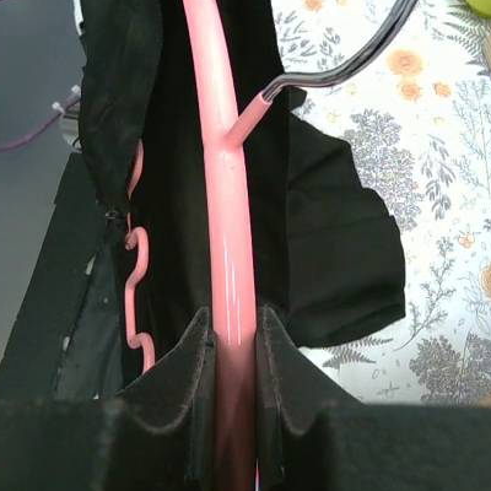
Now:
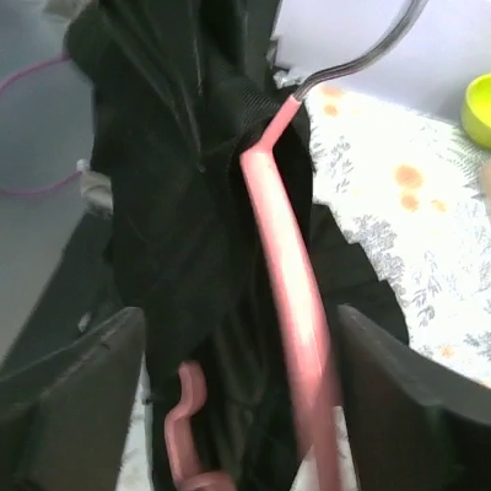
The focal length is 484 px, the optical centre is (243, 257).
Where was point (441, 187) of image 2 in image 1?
[443, 68]
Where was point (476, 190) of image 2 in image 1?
[483, 65]
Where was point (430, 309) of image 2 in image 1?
[445, 200]
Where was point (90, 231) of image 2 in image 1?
[79, 175]
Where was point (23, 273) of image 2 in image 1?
[20, 229]
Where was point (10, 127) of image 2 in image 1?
out of view
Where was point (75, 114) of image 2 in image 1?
[40, 53]
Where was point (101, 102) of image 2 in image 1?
moved
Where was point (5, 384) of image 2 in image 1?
on the gripper
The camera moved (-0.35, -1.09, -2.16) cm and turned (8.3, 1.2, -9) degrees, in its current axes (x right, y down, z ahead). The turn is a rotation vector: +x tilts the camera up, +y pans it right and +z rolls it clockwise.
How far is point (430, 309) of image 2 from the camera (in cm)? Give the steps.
In image 1: (445, 200)
Lens distortion: small
Without the rotation = (445, 200) rotated by (-8.3, -1.2, 9) degrees = (434, 301)
Shift in y = 301 - 309 = -8 px, too small to triangulate
Depth by eye ~ 52.8 cm
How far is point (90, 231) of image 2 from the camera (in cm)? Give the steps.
In image 1: (79, 175)
Lens distortion: small
Without the rotation = (79, 175) rotated by (-8.3, -1.2, 9) degrees = (80, 220)
Shift in y = 220 - 231 = -11 px
Pixels from centre = 220 - 257 = -37 px
Depth = (focal length * move down - pixels from centre * move ahead) / shift = (484 * (-1.09) - (-37) * (-2.16)) / (-11) = (-527.56 - 79.92) / (-11) = -607.48 / (-11) = 55.2 cm
